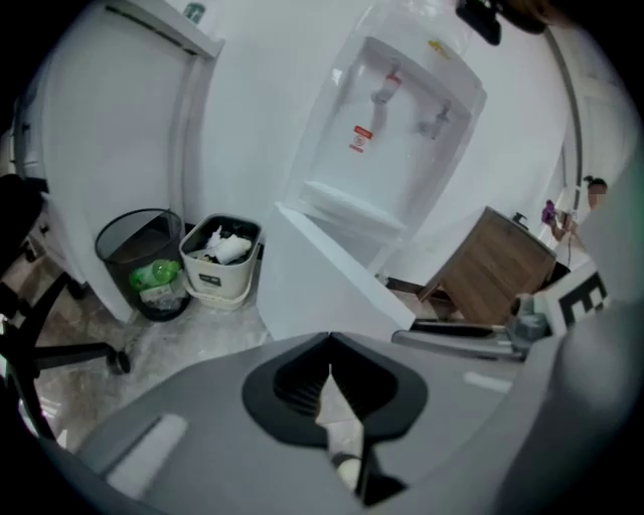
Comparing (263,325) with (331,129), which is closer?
(331,129)

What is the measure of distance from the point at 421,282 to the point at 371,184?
34.58 inches

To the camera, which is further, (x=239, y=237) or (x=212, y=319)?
(x=239, y=237)

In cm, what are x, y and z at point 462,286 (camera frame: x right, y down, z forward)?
(80.0, 16.7, 69.2)

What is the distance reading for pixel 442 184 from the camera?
0.799 ft

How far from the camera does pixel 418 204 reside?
282mm

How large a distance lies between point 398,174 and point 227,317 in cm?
58.2

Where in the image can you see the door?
[323, 282]

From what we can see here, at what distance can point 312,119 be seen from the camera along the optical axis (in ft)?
0.605

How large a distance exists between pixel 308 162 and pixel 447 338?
28.5 centimetres

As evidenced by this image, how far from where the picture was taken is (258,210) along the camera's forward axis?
505 millimetres

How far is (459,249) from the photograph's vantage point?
29.27 inches

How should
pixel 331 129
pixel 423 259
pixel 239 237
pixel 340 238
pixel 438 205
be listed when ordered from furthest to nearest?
1. pixel 423 259
2. pixel 438 205
3. pixel 239 237
4. pixel 340 238
5. pixel 331 129

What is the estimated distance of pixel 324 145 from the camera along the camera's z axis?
22.0 cm

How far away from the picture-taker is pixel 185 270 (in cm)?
31.5

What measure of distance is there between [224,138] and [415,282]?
1.155m

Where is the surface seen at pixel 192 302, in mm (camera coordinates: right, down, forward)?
(-416, 143, 383)

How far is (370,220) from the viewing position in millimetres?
261
